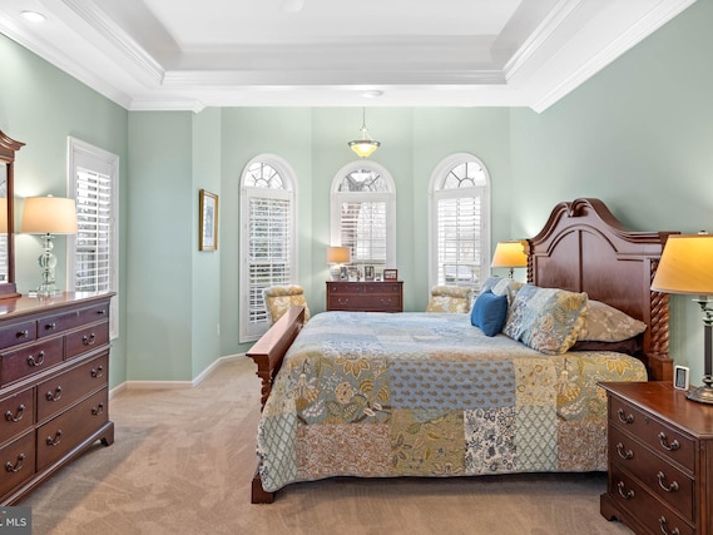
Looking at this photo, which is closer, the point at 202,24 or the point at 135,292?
the point at 202,24

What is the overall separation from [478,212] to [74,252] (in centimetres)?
467

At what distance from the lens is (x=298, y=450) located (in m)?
2.59

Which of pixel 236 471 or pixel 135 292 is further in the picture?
pixel 135 292

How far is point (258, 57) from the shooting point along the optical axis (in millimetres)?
4082

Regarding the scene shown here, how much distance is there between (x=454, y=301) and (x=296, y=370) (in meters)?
3.41

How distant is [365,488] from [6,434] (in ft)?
6.26

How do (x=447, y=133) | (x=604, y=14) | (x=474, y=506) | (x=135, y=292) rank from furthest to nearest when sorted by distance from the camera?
(x=447, y=133) > (x=135, y=292) > (x=604, y=14) > (x=474, y=506)

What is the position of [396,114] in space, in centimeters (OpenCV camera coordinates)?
(57, -220, 663)

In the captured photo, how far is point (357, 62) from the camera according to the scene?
4087 millimetres

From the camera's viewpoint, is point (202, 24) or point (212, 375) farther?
point (212, 375)

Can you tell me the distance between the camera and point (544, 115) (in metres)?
4.58

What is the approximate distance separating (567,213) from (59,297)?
3747mm

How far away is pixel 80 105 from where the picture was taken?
150 inches

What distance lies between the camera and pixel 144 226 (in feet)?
15.0

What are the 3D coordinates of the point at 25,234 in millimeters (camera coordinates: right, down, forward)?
(-2337, -230, 3195)

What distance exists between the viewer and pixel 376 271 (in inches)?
262

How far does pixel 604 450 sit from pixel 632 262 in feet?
3.83

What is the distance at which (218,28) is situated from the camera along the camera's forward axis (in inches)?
147

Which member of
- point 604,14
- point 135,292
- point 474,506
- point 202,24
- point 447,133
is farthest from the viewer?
point 447,133

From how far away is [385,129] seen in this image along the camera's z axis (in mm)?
6664

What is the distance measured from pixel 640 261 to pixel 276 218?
4545mm

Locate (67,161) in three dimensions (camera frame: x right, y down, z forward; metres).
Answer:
(-2.32, -0.85, 3.63)
